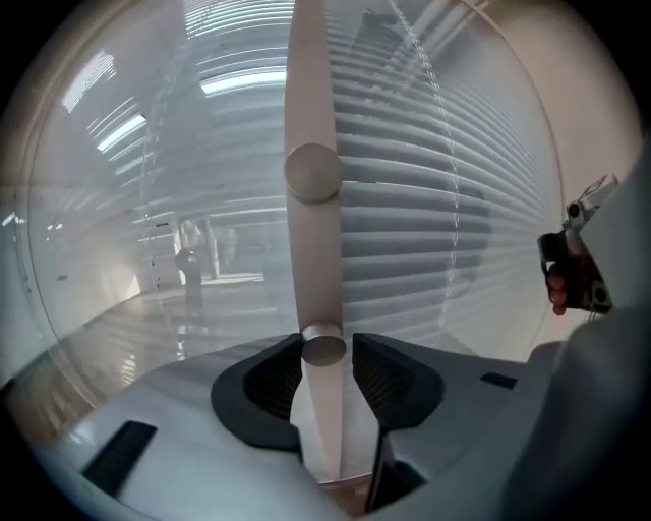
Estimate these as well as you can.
(1) camera-to-point at <408, 195> minus camera-to-point at <314, 206>? No need to be exact.
Solution: ~48mm
(2) How far is the point at <406, 191> from where the picture was taken? No need to be exact.
Solution: ~139mm
(3) When you look at this photo, can you tell me which of the two, the point at <188, 198> or the point at <455, 154>, is positioned farther away from the camera that took it?
Solution: the point at <455, 154>
